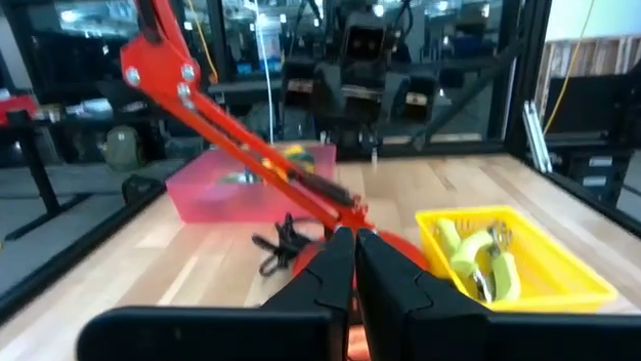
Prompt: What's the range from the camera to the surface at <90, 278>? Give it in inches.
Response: 16.5 inches.

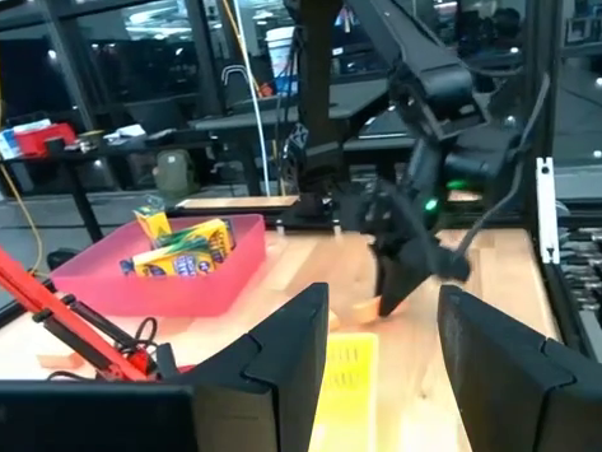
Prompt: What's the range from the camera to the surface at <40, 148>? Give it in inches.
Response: 106.5 inches.

